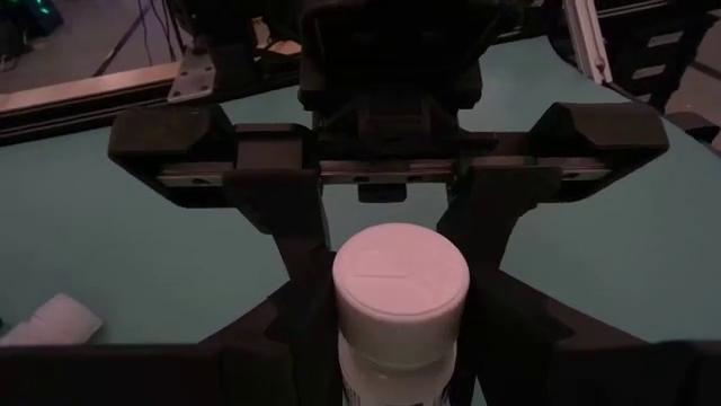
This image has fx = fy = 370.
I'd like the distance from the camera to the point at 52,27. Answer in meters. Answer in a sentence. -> The z-distance from the camera to the point at 52,27 is 3.583 m.
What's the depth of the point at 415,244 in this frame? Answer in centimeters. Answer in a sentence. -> From the viewpoint of this photo, the point at 415,244 is 9.8 cm away.
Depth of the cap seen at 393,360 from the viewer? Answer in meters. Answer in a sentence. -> The range from the camera to the cap seen at 393,360 is 0.089 m.
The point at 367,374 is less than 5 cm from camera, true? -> Nope
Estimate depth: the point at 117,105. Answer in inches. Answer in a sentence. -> The point at 117,105 sits 17.1 in from the camera.
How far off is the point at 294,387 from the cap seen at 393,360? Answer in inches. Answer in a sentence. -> The real-world distance between the cap seen at 393,360 and the point at 294,387 is approximately 1.4 in.
